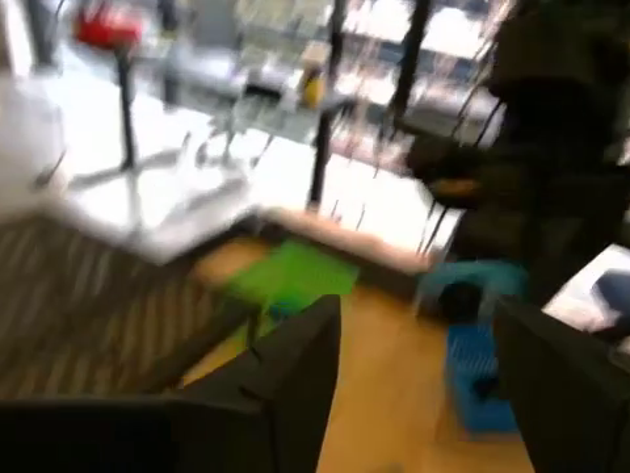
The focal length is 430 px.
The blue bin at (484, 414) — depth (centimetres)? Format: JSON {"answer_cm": 41}
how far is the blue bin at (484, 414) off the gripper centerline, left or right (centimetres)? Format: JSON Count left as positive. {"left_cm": -9}
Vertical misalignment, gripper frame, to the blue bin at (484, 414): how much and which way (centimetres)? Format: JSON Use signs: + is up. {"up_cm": -24}
